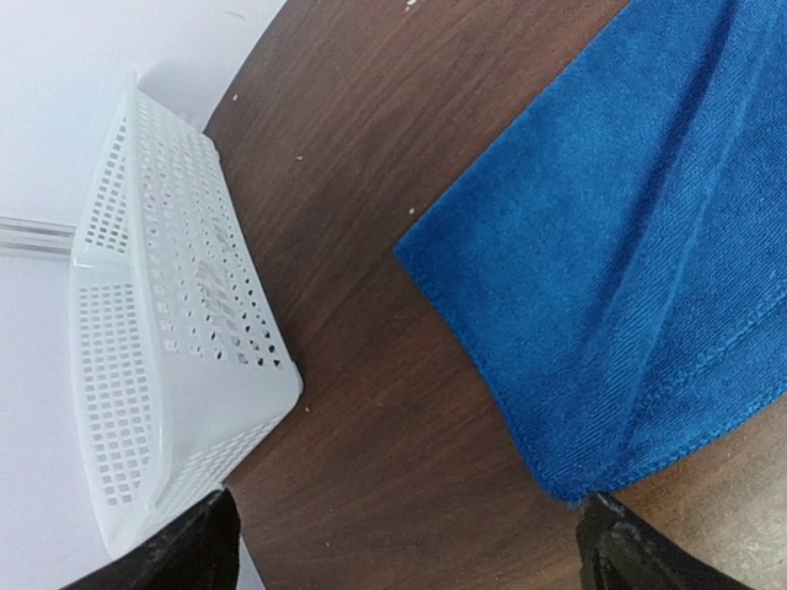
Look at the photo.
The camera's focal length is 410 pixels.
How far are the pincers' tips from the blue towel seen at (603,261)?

10.9 cm.

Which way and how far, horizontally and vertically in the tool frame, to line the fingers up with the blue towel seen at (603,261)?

7.0 cm right / 4.5 cm up.

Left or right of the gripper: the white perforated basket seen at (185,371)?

Left.

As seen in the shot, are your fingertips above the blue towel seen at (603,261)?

No.

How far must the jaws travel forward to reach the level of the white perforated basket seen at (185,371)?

6.6 cm.

